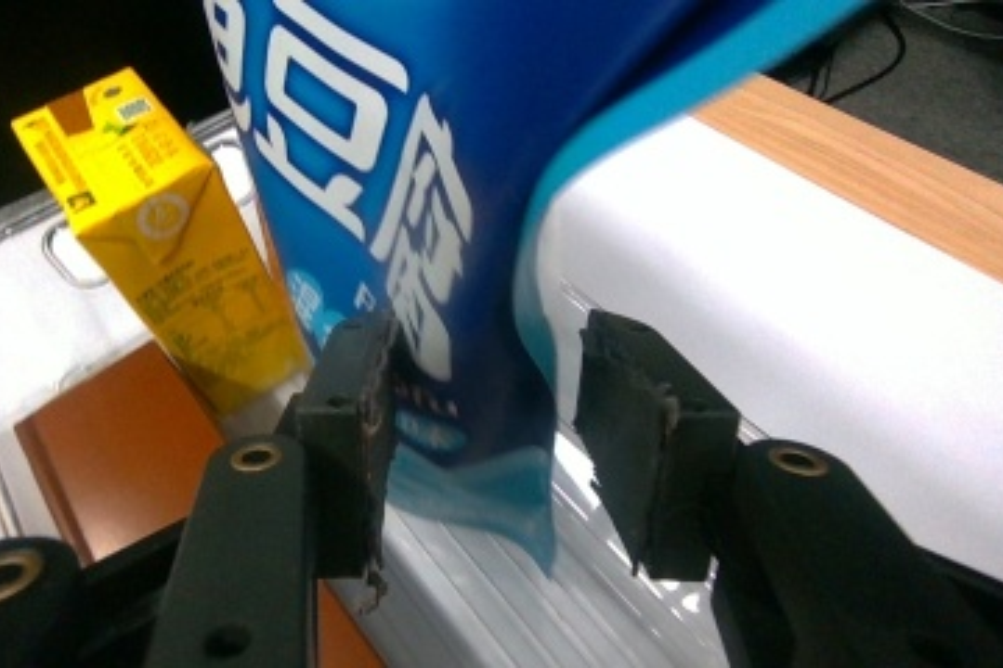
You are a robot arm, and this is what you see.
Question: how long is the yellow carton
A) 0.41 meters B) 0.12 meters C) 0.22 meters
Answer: B

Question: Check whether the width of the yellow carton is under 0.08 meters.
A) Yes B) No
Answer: A

